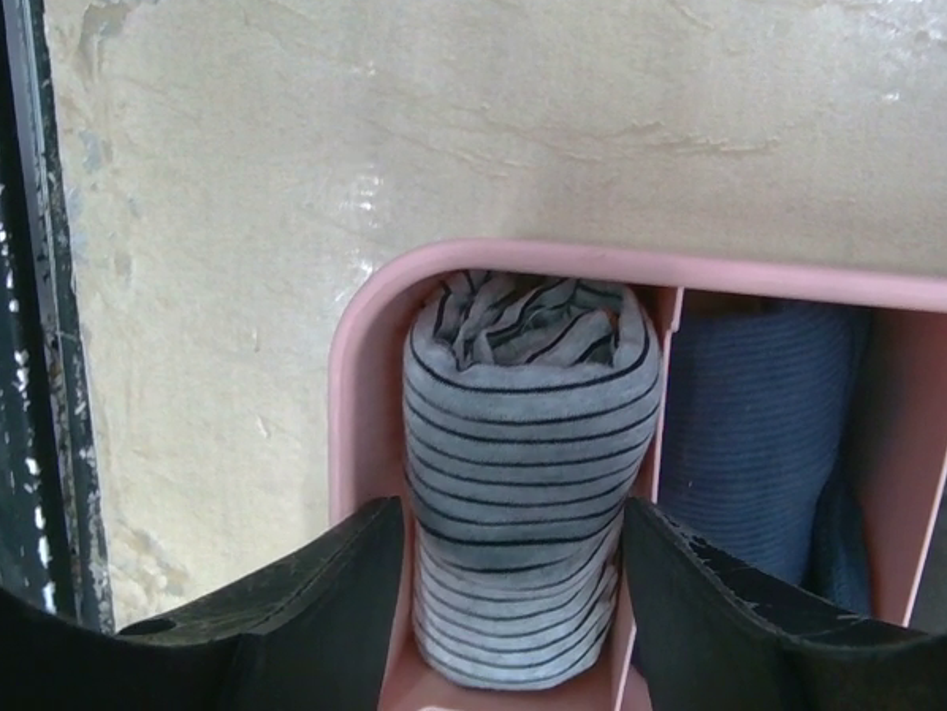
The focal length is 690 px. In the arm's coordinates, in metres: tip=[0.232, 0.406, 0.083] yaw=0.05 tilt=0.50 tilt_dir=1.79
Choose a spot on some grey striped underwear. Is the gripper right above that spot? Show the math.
Grey striped underwear: pixel (531, 353)
Where the gripper would land: (511, 509)
Error right in the image ~ 0.005 m
Error up in the image ~ 0.036 m
Image right, in the arm's axes = (cos(yaw), sin(yaw)) = (cos(0.05), sin(0.05)) = (0.999, 0.050)
Image up, in the arm's axes = (-sin(yaw), cos(yaw)) = (-0.050, 0.999)
Move = error right * image right + error up * image up = 0.005 * (0.999, 0.050) + 0.036 * (-0.050, 0.999) = (0.003, 0.036) m
Target = tip + move = (0.232, 0.406) + (0.003, 0.036) = (0.235, 0.442) m
Length of the move = sqrt(0.003**2 + 0.036**2) = 0.036 m
Lined up (within 0.02 m)? 0.036 >= 0.02, so no
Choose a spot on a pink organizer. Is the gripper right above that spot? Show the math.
Pink organizer: pixel (922, 382)
Where the gripper would land: (511, 509)
Error right in the image ~ 0.089 m
Error up in the image ~ 0.025 m
Image right, in the arm's axes = (cos(yaw), sin(yaw)) = (cos(0.05), sin(0.05)) = (0.999, 0.050)
Image up, in the arm's axes = (-sin(yaw), cos(yaw)) = (-0.050, 0.999)
Move = error right * image right + error up * image up = 0.089 * (0.999, 0.050) + 0.025 * (-0.050, 0.999) = (0.088, 0.029) m
Target = tip + move = (0.232, 0.406) + (0.088, 0.029) = (0.320, 0.435) m
Length of the move = sqrt(0.088**2 + 0.029**2) = 0.093 m
Lined up (within 0.02 m)? 0.093 >= 0.02, so no
